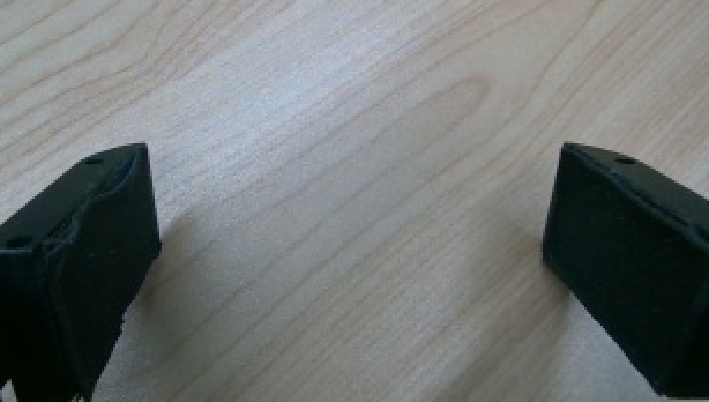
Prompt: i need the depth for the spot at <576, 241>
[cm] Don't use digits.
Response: Eight centimetres

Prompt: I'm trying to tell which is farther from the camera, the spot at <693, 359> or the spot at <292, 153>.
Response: The spot at <292, 153>

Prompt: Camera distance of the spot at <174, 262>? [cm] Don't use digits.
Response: Ten centimetres

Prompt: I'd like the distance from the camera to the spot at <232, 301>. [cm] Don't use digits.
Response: Ten centimetres

